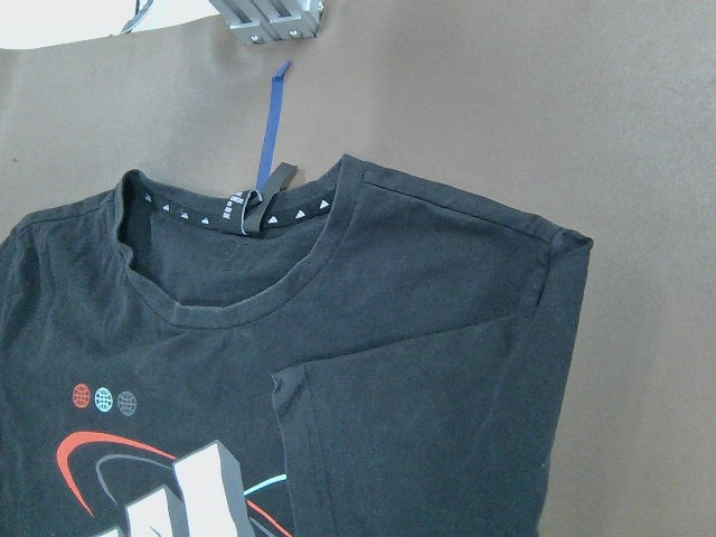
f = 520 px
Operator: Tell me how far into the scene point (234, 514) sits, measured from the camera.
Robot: About 32.7cm.
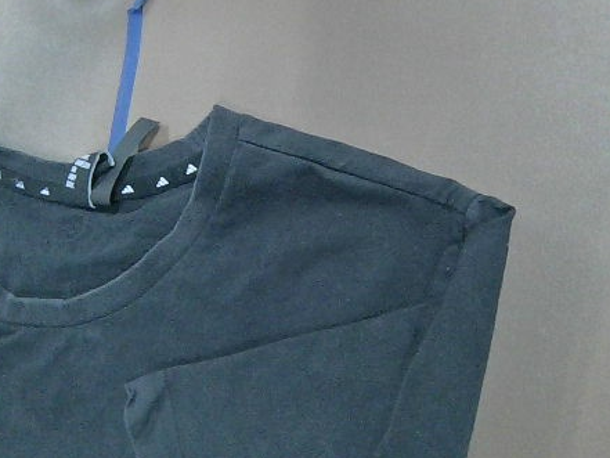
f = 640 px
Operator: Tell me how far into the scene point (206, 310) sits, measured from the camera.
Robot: About 31.9cm.
